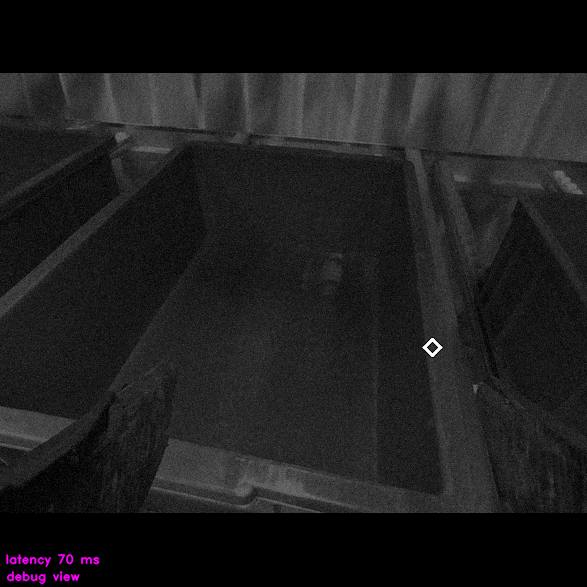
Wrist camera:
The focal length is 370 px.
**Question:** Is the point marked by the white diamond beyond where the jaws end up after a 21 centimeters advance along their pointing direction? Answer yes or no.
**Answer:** No

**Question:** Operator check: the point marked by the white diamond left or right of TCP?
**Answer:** Right

